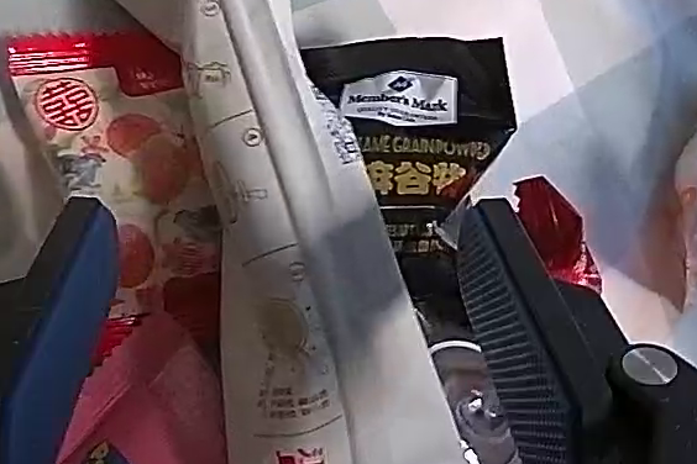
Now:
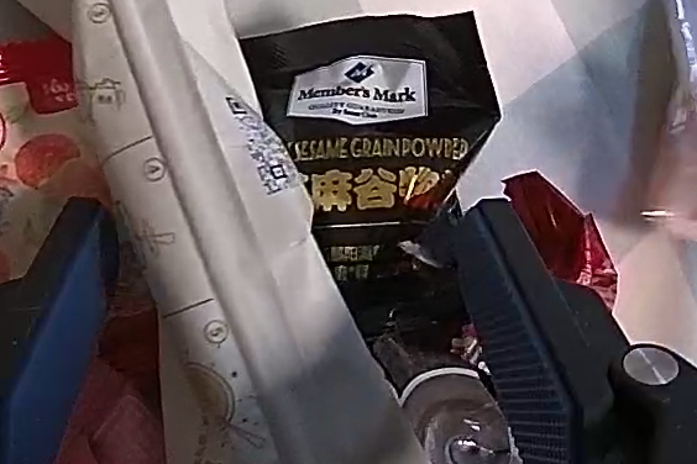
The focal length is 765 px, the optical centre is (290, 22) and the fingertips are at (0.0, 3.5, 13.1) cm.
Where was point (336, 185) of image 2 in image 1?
[380, 174]
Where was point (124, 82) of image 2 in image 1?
[230, 65]
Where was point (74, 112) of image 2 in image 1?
[167, 94]
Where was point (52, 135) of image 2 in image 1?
[138, 114]
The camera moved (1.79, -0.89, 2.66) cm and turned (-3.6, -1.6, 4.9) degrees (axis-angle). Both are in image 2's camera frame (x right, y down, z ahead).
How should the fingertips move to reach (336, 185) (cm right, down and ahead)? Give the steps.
In image 1: (380, 174)
Lens distortion: small
Without the rotation = (380, 174) rotated by (3.6, 1.6, -4.9) degrees = (411, 116)
Parallax in x = 411 - 336 = 75 px
Pixels from centre = 411 - 290 = 121 px
Depth = (focal length * move right - pixels from centre * move ahead) / parallax = (765 * 1.79 - 121 * 2.66) / 75 = (1369.35 - 321.86) / 75 = 1047.49 / 75 = 14.0 cm
Right of the camera = (x - centre x) * depth / focal length = (336 - 290) * 14.0 / 765 = 0.8 cm
Down from the camera = (y - centre y) * depth / focal length = (185 - 22) * 14.0 / 765 = 3.0 cm
Offset = (right, down, depth) - fingertips = (0.8, 3.0, 14.0) - (0.0, 3.5, 13.1) = (0.8, -0.5, 0.9) cm
Between the fingers? maybe
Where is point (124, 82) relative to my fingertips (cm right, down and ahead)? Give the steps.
In image 1: (230, 65)
Lens distortion: small
Without the rotation = (230, 65) rotated by (3.6, 1.6, -4.9) degrees = (253, 21)
Parallax in x = 253 - 124 = 129 px
Pixels from centre = 253 - 290 = -37 px
Depth = (focal length * move right - pixels from centre * move ahead) / parallax = (765 * 1.79 - (-37) * 2.66) / 129 = (1369.35 - (-98.42)) / 129 = 1467.77 / 129 = 11.4 cm
Right of the camera = (x - centre x) * depth / focal length = (124 - 290) * 11.4 / 765 = -2.5 cm
Down from the camera = (y - centre y) * depth / focal length = (82 - 22) * 11.4 / 765 = 0.9 cm
Offset = (right, down, depth) - fingertips = (-2.5, 0.9, 11.4) - (0.0, 3.5, 13.1) = (-2.5, -2.6, -1.7) cm
Between the fingers? no
